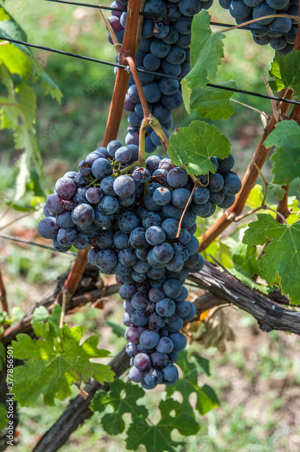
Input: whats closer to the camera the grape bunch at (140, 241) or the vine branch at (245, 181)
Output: grape bunch
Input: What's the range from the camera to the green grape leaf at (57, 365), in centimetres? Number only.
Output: 43.0
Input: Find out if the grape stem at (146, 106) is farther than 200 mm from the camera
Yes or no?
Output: Yes.
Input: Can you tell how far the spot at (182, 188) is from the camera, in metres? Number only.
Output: 0.342
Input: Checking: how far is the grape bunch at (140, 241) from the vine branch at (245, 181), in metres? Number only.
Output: 0.120
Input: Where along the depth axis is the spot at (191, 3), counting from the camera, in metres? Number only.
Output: 0.368
